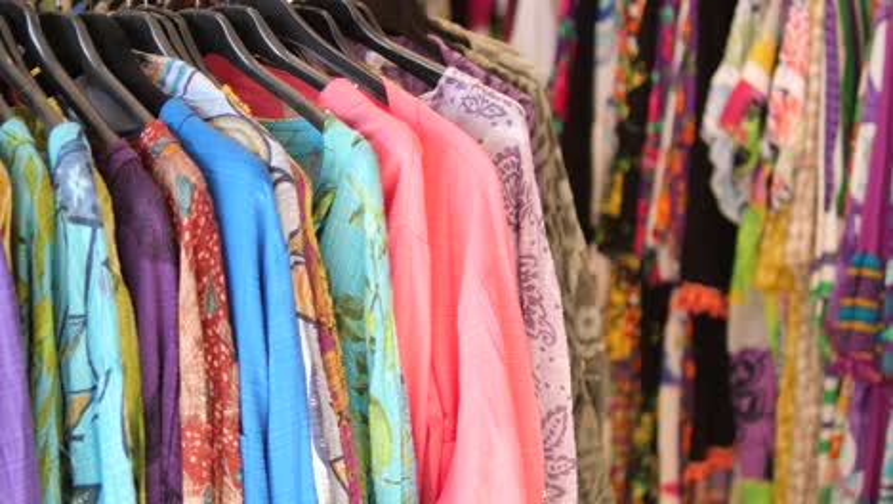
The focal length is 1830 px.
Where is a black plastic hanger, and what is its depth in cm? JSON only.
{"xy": [245, 60], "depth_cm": 190.8}
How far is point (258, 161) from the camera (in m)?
1.673
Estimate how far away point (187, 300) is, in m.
1.624
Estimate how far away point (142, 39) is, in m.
1.921
